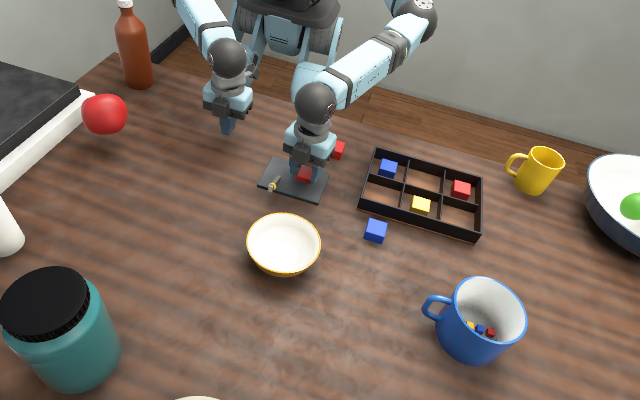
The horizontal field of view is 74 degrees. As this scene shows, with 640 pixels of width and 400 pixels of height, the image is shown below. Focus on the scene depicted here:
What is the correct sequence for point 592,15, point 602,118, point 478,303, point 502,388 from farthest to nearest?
point 602,118
point 592,15
point 478,303
point 502,388

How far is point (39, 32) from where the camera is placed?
71.59 inches

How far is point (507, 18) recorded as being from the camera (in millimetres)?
2447

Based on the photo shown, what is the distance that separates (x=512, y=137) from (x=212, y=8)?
242.3 centimetres

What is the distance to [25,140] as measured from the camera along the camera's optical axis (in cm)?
86.4

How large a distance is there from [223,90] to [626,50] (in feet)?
8.306

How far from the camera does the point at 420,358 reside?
0.717 metres

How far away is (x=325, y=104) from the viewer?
762mm

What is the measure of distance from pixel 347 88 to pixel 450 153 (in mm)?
428

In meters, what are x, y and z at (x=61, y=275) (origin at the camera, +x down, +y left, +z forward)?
(0.094, 0.323, 0.532)

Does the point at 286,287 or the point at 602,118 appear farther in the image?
the point at 602,118

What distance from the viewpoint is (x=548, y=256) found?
911mm

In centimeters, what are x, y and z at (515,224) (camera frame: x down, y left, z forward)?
(5.5, -44.1, 96.1)

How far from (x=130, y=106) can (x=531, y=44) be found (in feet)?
7.732

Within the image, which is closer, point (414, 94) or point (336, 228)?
point (336, 228)

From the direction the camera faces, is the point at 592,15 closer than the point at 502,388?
No

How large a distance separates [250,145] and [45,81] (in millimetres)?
471

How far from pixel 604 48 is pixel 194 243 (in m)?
2.635

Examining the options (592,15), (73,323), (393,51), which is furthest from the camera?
(592,15)

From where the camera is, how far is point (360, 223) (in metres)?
0.897

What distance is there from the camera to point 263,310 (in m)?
0.734

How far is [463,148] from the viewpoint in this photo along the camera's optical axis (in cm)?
264.0

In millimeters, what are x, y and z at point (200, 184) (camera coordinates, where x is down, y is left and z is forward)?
(-33, 254, 906)
